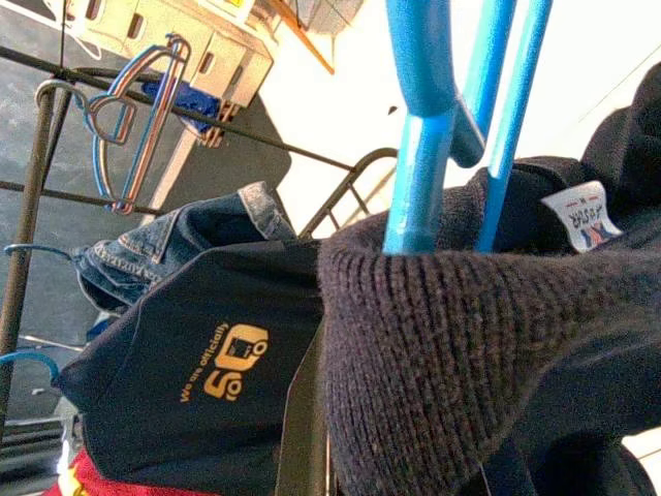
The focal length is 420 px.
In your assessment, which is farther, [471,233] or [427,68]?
[471,233]

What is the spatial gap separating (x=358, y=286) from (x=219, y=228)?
467 mm

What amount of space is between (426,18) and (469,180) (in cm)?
5.5

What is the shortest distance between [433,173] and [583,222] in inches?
5.67

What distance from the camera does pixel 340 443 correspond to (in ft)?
0.206

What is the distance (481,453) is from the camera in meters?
0.060

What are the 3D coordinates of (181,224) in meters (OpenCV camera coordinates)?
(-0.174, -0.022, 0.488)

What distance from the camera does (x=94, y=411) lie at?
0.470 meters

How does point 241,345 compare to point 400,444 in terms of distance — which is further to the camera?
point 241,345

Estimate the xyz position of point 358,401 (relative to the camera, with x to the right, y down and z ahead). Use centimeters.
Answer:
(0.4, 2.3, 6.1)

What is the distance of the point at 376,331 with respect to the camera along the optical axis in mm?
59

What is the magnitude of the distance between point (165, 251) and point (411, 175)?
48.2 cm

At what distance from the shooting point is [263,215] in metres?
0.507

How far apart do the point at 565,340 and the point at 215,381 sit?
50.5cm

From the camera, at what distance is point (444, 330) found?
0.188 feet

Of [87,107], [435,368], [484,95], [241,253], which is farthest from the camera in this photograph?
[87,107]

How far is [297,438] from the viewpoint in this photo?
7.1cm

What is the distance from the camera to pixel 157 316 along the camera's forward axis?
456mm

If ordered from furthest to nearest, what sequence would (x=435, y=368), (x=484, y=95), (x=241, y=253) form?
1. (x=241, y=253)
2. (x=484, y=95)
3. (x=435, y=368)

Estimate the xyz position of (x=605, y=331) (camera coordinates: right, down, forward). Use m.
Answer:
(0.042, 0.013, 0.063)

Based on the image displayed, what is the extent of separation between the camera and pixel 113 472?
50.9 cm

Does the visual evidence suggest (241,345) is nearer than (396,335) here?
No
